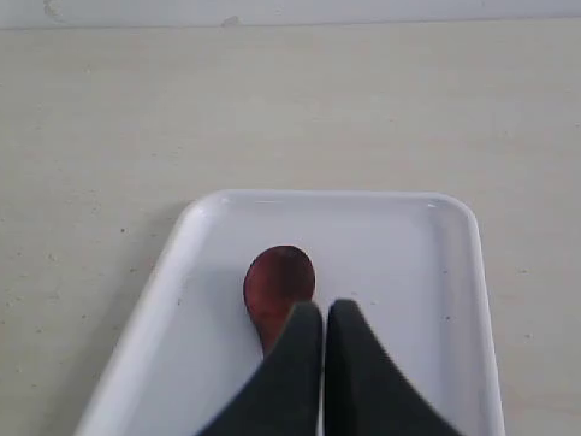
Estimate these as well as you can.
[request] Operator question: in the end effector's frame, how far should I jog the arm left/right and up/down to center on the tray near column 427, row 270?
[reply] 6.3 centimetres right, 10.4 centimetres down.
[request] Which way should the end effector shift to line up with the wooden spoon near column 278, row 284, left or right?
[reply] Left.
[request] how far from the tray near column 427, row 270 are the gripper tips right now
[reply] ~25.2 centimetres.
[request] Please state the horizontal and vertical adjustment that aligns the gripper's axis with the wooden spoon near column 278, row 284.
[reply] 2.7 centimetres left, 9.9 centimetres down.
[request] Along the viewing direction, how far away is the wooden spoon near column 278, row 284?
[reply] ~33.7 centimetres.
